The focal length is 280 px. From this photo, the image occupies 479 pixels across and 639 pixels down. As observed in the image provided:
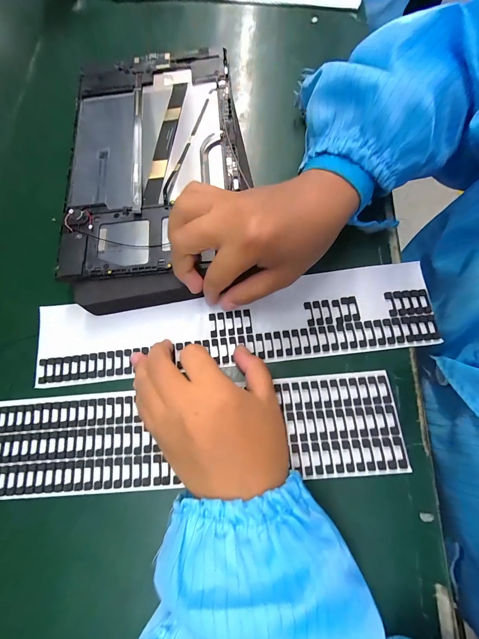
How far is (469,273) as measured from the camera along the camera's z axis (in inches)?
8.59

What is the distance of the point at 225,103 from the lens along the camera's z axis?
0.870 ft

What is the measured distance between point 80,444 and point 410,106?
0.306m

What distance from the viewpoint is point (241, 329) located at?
0.739 ft

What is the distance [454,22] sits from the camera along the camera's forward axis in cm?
19.1

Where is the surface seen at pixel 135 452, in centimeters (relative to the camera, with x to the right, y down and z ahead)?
(-7.5, 9.6, 19.9)

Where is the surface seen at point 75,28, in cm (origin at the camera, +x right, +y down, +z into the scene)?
(-20.7, -36.4, 35.9)

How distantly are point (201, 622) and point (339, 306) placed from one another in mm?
200

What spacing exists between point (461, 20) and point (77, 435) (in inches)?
14.90

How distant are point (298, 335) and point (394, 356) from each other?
72 millimetres

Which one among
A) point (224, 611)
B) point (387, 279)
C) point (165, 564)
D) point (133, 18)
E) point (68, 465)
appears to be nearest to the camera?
point (224, 611)

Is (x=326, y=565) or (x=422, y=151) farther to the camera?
(x=422, y=151)

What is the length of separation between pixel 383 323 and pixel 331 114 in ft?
0.490

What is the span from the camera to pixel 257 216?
0.544 ft

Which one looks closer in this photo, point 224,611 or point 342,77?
point 224,611

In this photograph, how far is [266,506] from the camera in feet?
0.471

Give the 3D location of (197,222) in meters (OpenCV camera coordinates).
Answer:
(-0.027, -0.061, 0.179)

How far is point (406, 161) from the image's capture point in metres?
0.187

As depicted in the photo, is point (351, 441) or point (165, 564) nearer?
point (165, 564)

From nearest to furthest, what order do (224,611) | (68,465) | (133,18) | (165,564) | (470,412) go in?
(224,611)
(165,564)
(470,412)
(68,465)
(133,18)

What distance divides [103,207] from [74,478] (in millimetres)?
209

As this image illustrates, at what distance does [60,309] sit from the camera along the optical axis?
23.4 centimetres

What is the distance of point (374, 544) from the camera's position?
18.5cm
